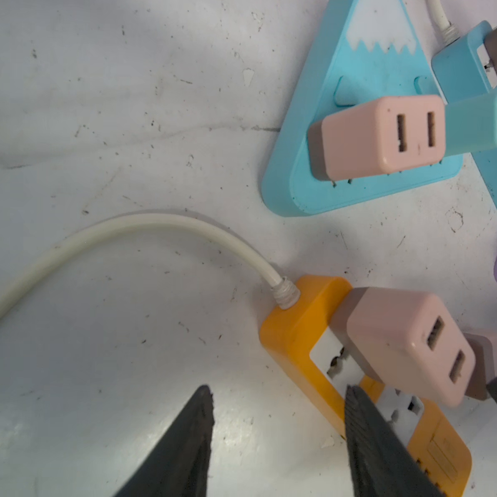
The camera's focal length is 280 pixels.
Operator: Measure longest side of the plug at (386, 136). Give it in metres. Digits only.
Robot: 0.057
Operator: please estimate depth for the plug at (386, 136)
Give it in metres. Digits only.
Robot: 0.100
